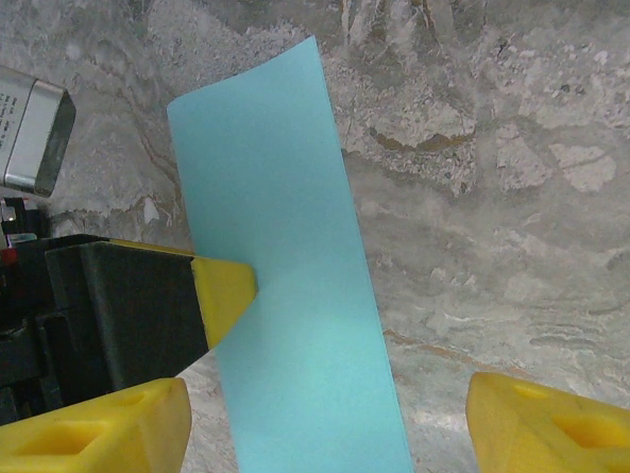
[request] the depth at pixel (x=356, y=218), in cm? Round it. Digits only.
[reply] 17
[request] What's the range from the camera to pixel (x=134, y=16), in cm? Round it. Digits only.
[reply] 27
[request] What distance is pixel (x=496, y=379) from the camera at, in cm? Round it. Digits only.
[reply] 8
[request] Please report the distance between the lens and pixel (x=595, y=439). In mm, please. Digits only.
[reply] 71
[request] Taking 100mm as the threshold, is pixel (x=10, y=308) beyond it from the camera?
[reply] yes
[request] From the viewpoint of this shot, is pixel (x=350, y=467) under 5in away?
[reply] no
